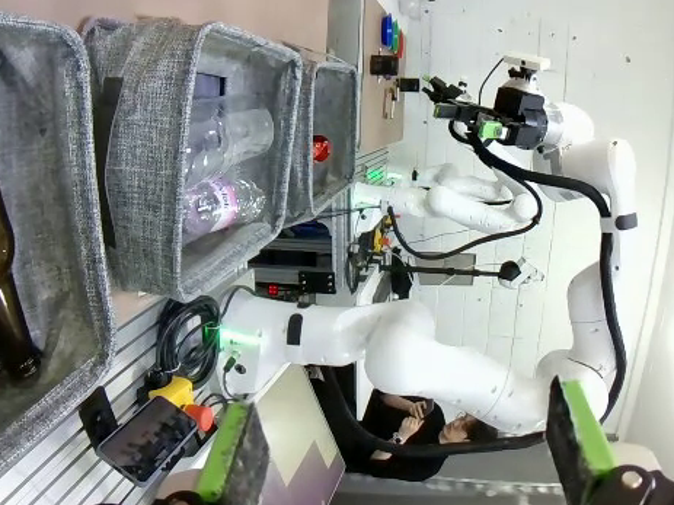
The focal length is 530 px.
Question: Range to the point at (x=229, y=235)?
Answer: 57.9 cm

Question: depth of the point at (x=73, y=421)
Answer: 58.3 cm

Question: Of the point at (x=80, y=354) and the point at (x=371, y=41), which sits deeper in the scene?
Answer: the point at (x=371, y=41)

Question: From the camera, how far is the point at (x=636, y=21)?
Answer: 290.1 cm

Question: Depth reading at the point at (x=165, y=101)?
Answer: 35.1 cm

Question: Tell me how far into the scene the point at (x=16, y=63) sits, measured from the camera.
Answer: 27.8 cm

